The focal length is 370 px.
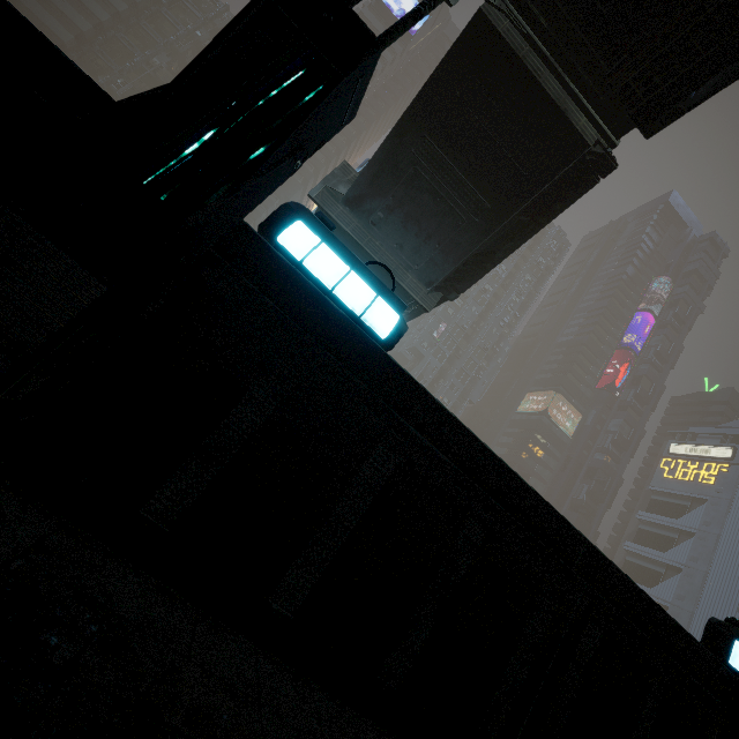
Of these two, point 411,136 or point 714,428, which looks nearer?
point 411,136

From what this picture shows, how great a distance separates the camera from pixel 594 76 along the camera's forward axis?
8.79m

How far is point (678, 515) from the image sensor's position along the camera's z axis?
60344 millimetres

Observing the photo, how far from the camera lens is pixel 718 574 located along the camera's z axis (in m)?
50.9

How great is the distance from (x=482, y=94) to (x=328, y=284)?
9.84 meters

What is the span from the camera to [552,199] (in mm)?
10375

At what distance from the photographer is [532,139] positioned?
9.65 meters

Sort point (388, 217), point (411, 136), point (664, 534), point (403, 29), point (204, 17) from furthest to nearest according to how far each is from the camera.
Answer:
point (664, 534) → point (204, 17) → point (388, 217) → point (411, 136) → point (403, 29)

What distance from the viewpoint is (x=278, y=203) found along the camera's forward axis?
205 feet

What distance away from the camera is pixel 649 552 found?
194 ft

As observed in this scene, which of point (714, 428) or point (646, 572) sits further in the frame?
point (714, 428)

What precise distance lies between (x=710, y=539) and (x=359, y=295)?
250ft

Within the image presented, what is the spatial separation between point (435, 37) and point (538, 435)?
84.3 m

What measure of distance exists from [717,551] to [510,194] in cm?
6947

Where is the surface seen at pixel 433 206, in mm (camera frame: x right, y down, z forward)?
(1969, -5020, 11352)

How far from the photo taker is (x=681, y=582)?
53406mm

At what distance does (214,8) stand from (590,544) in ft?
280

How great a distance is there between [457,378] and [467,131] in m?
60.6

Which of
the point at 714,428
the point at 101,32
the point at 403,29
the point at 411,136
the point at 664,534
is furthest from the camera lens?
the point at 714,428

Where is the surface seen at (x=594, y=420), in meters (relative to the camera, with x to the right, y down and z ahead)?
(46.57, 10.66, 76.62)

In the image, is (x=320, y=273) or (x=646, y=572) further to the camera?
(x=646, y=572)

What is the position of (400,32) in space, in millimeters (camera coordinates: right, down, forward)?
(204, -2244, 2463)

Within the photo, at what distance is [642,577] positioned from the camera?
58125 mm
